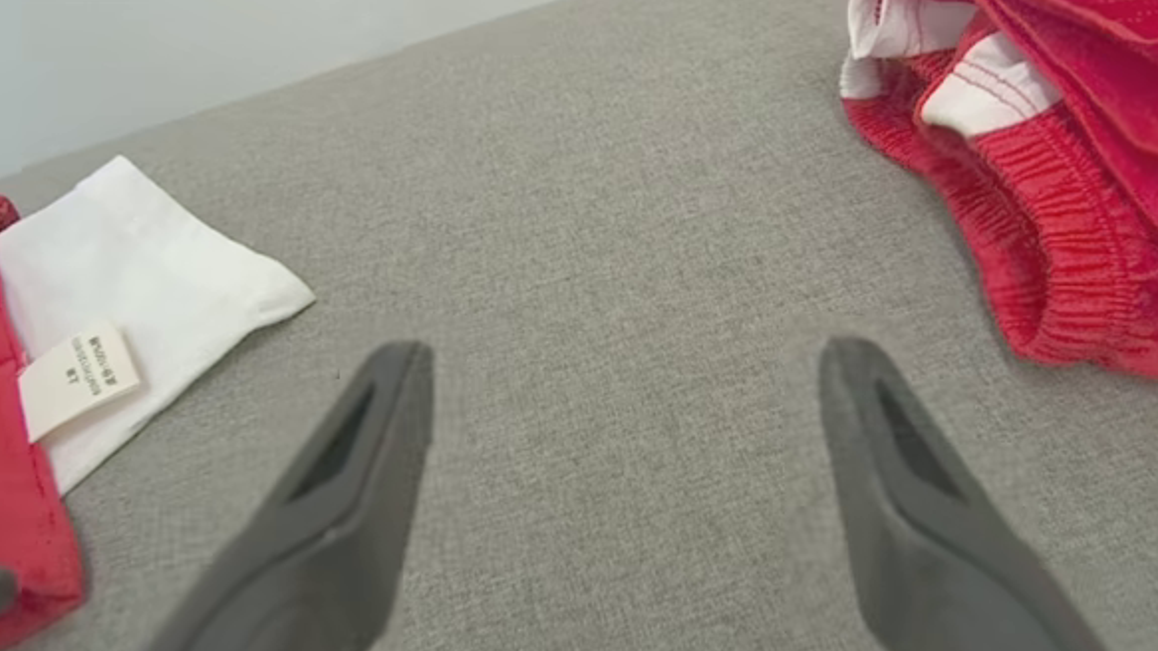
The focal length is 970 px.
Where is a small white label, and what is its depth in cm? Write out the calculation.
Position in the image: (78, 380)
Edge pixels: (22, 403), (127, 352)
Span in the image = √((127 − 22)² + (403 − 352)²) = 117 px
Real span ≈ 3.1 cm
Distance from the camera = focal length × real span / span in the image = 970 × 3.1 / 117 = 25.7 cm
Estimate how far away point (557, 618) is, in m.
0.198
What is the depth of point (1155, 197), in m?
0.202
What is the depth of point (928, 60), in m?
0.261
